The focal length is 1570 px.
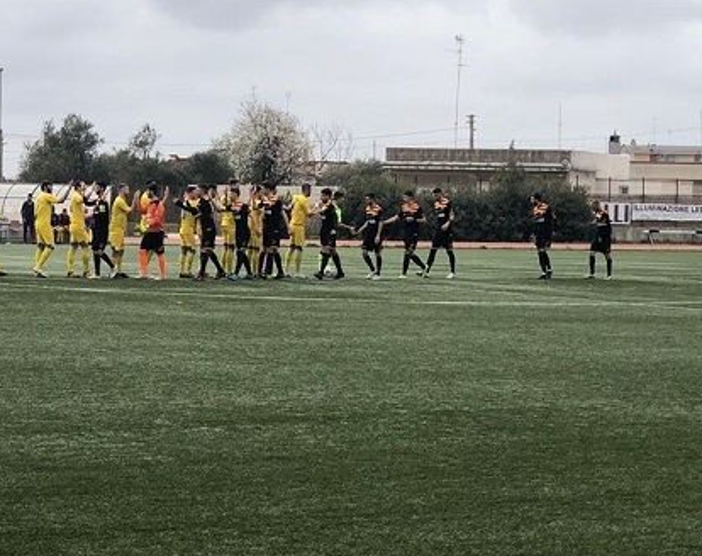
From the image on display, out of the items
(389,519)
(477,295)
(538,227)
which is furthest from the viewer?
(538,227)

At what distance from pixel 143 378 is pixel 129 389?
72 cm

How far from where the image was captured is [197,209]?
1199 inches

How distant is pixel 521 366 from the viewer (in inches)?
610

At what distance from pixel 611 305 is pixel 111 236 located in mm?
11208

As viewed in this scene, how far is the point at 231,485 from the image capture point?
9046mm

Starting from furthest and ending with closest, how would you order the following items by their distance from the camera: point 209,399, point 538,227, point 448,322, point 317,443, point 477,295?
point 538,227 > point 477,295 > point 448,322 > point 209,399 > point 317,443

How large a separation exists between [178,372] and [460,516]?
258 inches

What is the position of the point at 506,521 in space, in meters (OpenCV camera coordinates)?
(0.81, 1.27, 8.27)

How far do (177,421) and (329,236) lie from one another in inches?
823

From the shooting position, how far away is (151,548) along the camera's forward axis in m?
7.49

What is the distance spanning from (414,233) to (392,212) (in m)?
35.7

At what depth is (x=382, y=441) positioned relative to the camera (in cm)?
1075

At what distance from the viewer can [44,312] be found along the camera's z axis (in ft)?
69.6

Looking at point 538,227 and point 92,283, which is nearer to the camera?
point 92,283

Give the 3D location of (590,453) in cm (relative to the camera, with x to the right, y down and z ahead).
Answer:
(158, 116, 1046)

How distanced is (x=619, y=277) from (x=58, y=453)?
27.8 metres

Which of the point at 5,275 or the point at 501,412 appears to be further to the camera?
the point at 5,275

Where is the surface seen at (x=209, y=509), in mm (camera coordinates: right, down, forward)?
(-755, 1233, 8396)

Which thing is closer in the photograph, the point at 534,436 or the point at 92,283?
the point at 534,436

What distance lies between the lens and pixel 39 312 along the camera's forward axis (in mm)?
21214

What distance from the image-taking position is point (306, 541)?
7.73 metres

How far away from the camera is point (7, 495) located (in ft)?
28.3
